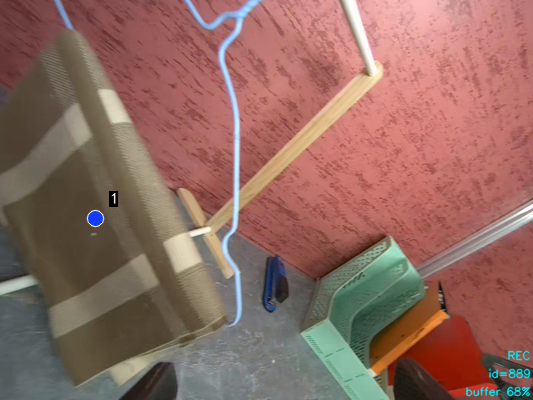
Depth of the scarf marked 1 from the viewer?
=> That's 263 millimetres.
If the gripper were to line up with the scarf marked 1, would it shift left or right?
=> That's left.
